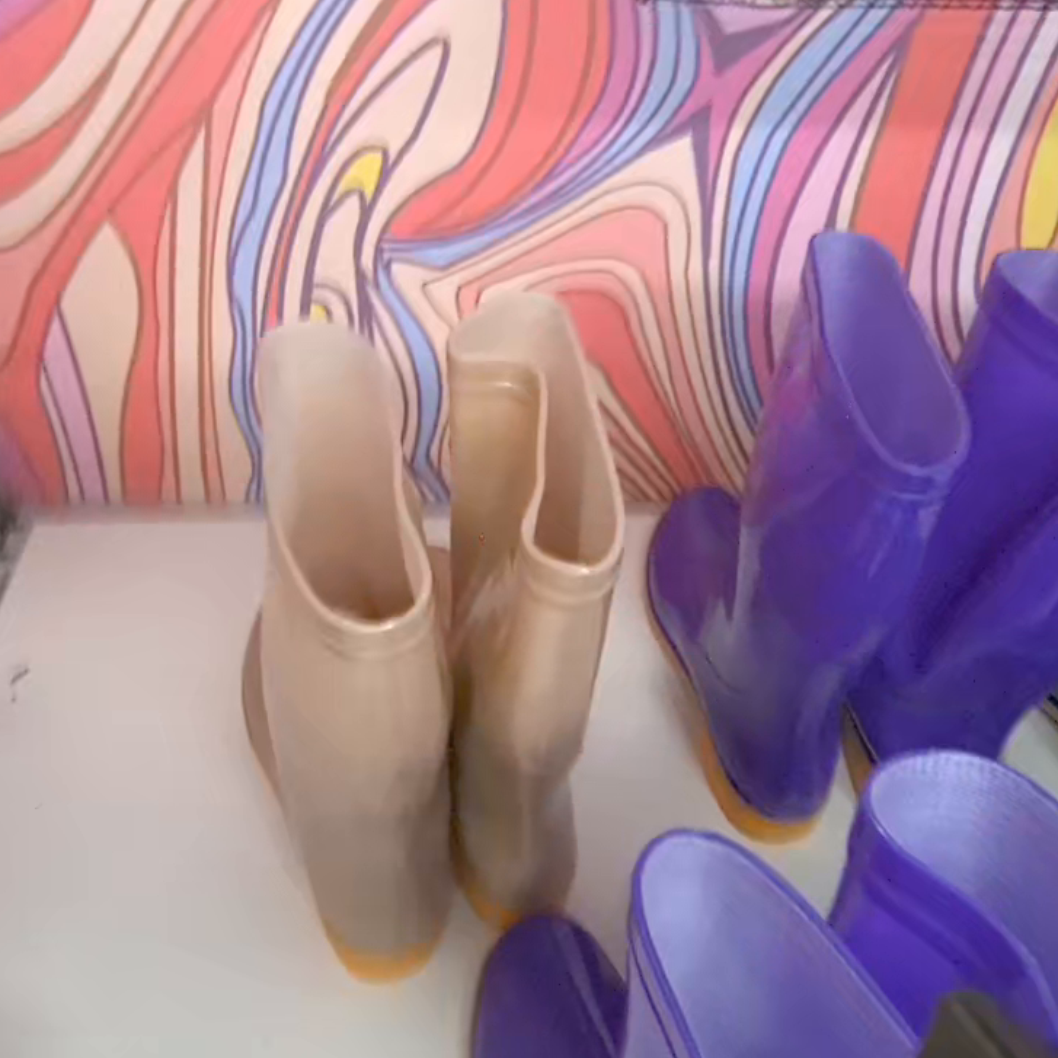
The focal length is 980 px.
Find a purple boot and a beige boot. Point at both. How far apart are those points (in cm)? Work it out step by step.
Purple boot: at (782, 581), depth: about 43.5 cm
Beige boot: at (345, 654), depth: about 29.7 cm
Difference in the image plane: about 18.1 cm
Depth difference = 43.5 - 29.7 = 13.8 cm
Straight-line distance = sqrt(difference in the image plane^2 + depth difference^2) = sqrt(18.1^2 + 13.8^2) = 22.8 cm
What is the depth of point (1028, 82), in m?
0.59
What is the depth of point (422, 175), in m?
0.62
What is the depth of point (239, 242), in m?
0.64
